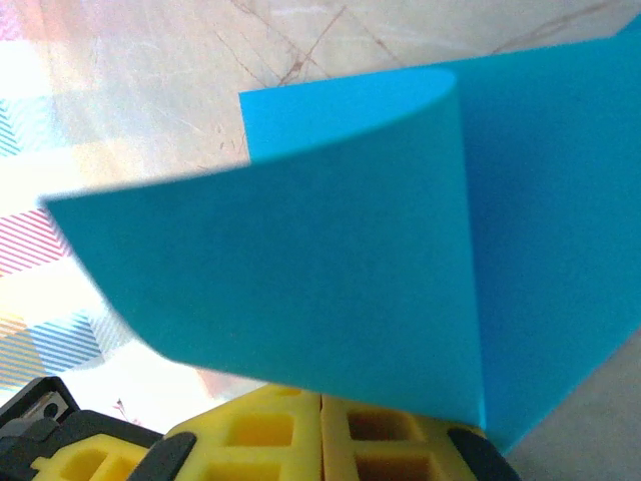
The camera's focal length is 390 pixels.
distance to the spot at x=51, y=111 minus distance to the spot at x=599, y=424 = 22 centimetres
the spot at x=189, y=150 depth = 12 centimetres
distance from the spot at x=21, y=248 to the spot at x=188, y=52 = 67 centimetres
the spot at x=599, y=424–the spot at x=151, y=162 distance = 15 centimetres
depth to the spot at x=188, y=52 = 10 centimetres
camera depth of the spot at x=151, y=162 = 14 centimetres
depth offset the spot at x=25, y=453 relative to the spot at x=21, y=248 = -48 centimetres
